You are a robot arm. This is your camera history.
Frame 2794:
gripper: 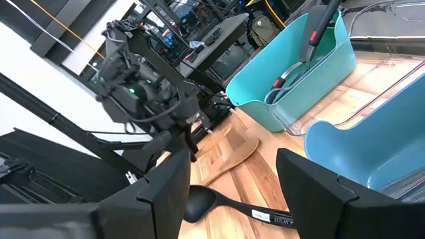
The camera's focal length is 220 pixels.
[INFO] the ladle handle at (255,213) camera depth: 35 centimeters.
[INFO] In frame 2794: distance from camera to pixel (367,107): 37 centimeters.
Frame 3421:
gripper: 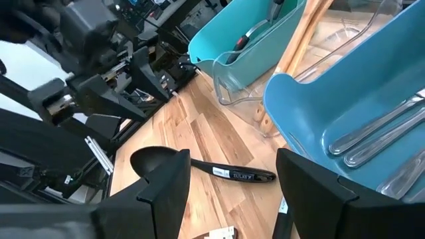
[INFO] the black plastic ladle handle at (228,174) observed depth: 34 centimeters.
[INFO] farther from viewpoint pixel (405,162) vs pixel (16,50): Pixel (16,50).
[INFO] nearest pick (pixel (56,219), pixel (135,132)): Pixel (56,219).
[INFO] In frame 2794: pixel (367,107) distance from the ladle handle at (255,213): 26 centimeters.
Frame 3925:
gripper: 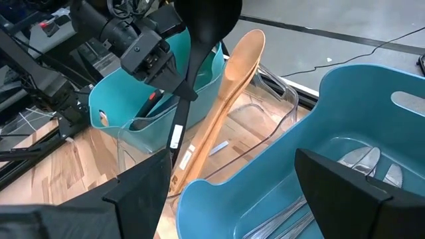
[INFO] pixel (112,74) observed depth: 47 centimeters.
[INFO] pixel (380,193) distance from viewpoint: 6 centimeters.
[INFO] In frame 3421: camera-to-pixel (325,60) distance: 38 centimeters.
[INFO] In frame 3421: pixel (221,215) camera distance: 33 centimeters.
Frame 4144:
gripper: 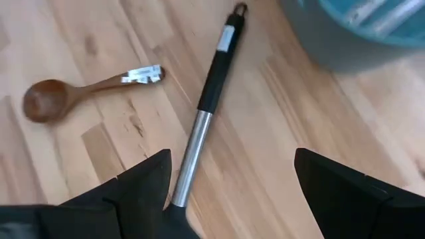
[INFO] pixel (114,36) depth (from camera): 28 centimeters.
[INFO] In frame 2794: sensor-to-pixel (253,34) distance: 340 centimeters.
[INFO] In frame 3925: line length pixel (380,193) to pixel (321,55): 189 centimeters.
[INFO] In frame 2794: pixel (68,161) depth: 272 centimeters.
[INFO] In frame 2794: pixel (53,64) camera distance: 313 centimeters.
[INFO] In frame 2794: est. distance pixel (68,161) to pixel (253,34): 319 centimeters.
